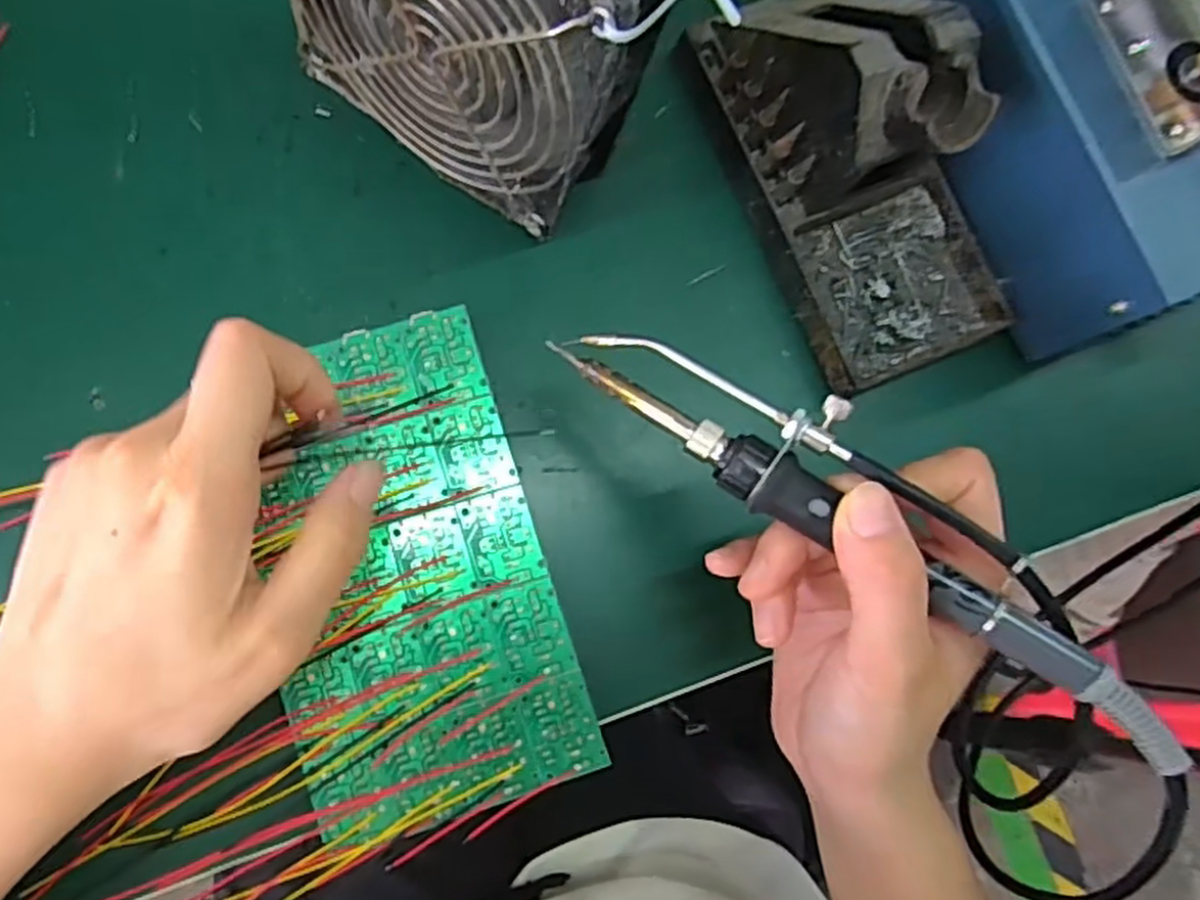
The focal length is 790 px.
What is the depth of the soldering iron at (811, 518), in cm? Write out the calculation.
Edges: (548, 344), (1191, 761)
True size across the line of sight ≈ 22.7 cm
Size in pixels = √((1191 - 548)² + (761 - 344)²) = 766 px
Depth = focal length × true size / size in pixels = 790 × 22.7 / 766 = 23.4 cm
